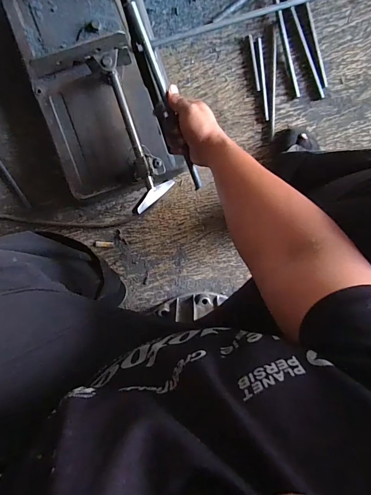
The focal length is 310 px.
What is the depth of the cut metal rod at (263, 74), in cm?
66.2
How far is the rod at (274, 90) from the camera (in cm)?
66.4
